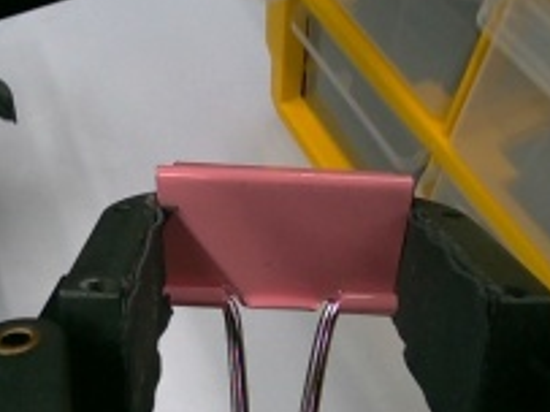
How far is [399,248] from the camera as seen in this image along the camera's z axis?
87 millimetres

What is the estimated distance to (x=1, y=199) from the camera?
369mm

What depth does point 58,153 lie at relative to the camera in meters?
0.390

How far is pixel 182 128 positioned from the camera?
1.327 feet

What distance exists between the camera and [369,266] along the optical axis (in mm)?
88

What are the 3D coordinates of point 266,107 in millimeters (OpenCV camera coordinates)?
(-7, -70, 416)

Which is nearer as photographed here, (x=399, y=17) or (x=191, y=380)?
(x=399, y=17)

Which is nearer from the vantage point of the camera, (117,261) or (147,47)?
(117,261)

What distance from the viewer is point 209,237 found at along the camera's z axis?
8.6cm

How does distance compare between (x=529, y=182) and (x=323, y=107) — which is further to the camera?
(x=323, y=107)

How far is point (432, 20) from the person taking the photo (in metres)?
0.235

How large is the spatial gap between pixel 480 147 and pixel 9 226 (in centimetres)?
27.9

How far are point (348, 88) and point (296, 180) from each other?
0.722ft

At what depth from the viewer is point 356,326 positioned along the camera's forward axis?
334mm

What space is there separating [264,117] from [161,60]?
95mm

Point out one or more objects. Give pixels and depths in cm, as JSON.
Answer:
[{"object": "pink binder clip", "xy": [283, 237], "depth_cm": 8.5}]

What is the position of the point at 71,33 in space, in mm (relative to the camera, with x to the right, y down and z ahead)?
(-160, -136, 448)

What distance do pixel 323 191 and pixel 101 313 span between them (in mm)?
36
